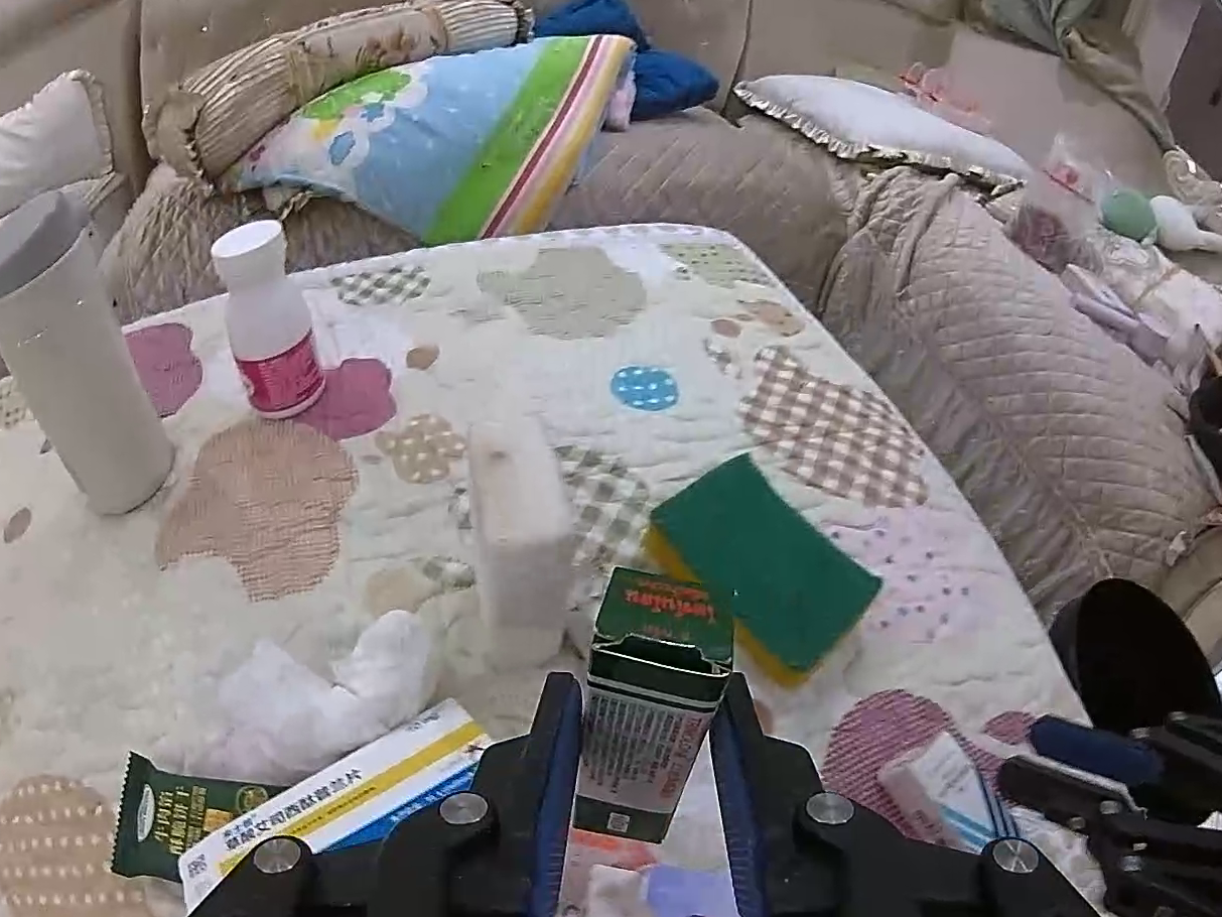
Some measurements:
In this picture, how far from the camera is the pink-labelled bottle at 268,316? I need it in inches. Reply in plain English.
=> In this image, the depth of the pink-labelled bottle at 268,316 is roughly 10.3 in.
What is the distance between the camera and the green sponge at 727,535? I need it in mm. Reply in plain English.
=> Relative to the camera, the green sponge at 727,535 sits at a depth of 273 mm.
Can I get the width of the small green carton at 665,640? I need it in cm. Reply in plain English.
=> To grasp the small green carton at 665,640, the gripper must open about 2.2 cm.
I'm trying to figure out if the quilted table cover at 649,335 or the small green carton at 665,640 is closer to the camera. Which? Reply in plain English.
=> Of the quilted table cover at 649,335 and the small green carton at 665,640, the camera is closer to the small green carton.
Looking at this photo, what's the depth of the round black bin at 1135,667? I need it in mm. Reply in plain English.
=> The z-distance from the camera to the round black bin at 1135,667 is 392 mm.
